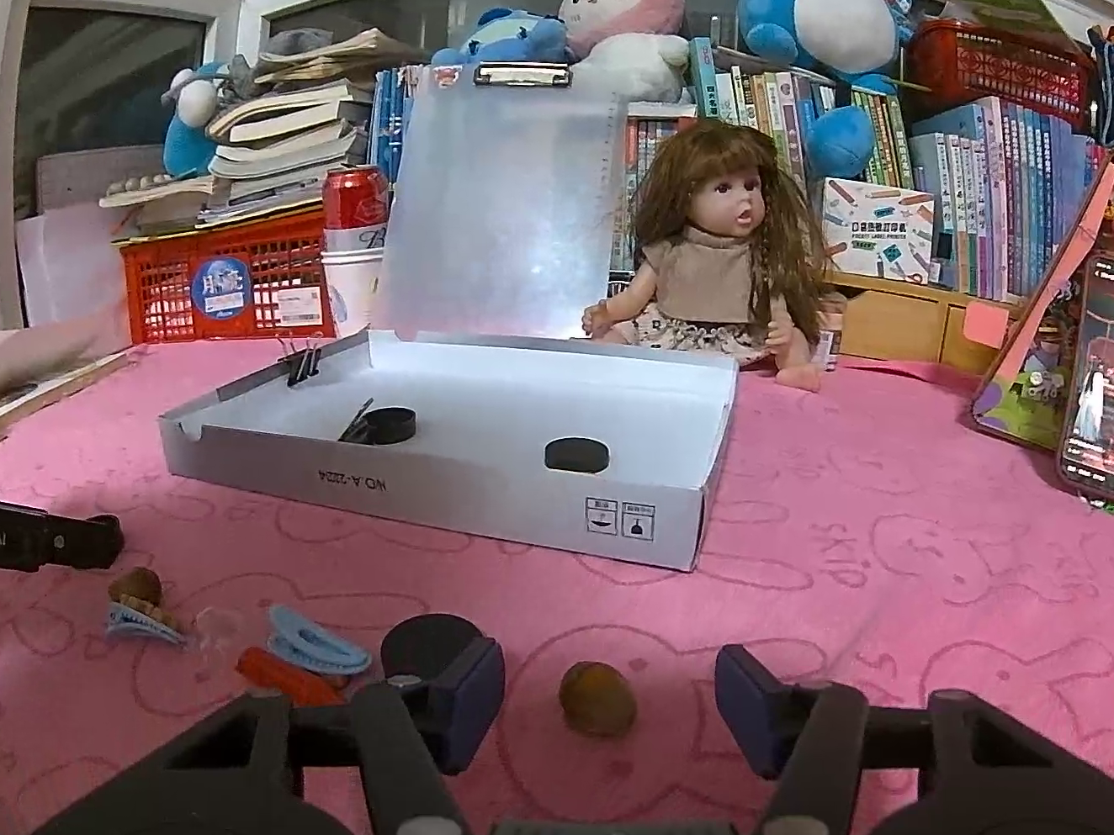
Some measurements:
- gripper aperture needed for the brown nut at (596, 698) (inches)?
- Approx. 0.8 in
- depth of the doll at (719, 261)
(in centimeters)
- Approx. 50.5 cm
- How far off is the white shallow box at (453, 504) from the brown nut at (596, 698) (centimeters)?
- Approx. 11.9 cm
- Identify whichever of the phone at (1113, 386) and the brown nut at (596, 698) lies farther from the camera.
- The phone
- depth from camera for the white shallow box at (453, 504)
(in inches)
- Approx. 9.9 in
